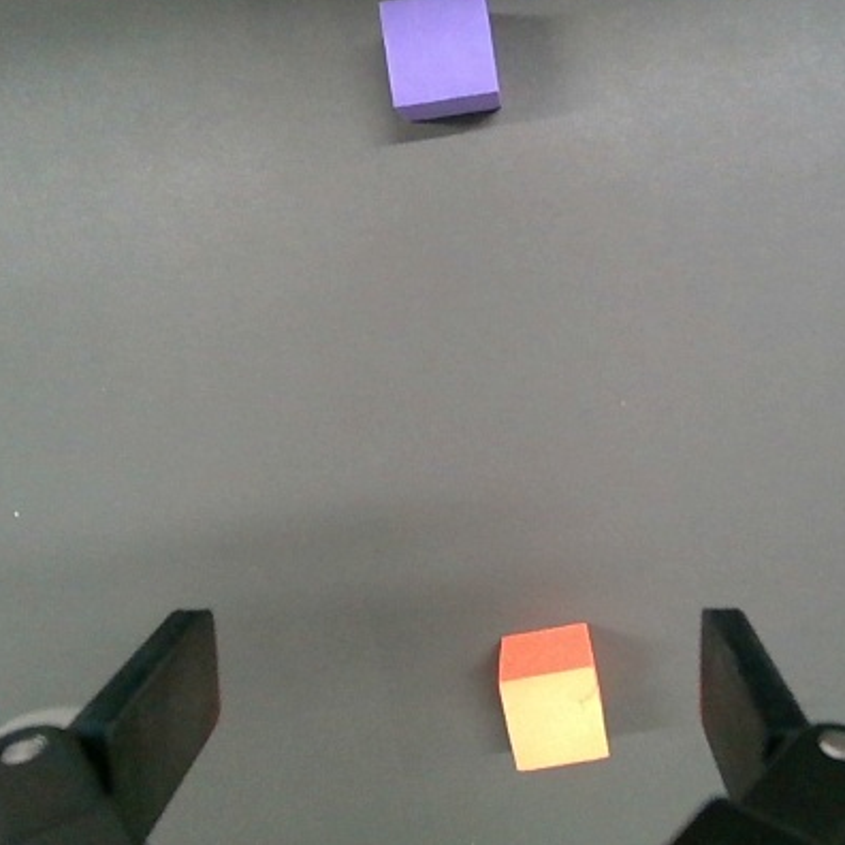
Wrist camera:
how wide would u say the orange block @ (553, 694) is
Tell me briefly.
6.4 centimeters or so.
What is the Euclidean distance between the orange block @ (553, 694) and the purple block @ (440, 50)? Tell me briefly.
My estimate is 40.2 centimeters.
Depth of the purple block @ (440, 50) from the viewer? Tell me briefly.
Looks like 47.4 centimeters.
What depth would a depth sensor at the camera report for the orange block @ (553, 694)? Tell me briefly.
It's about 52.5 centimeters away.
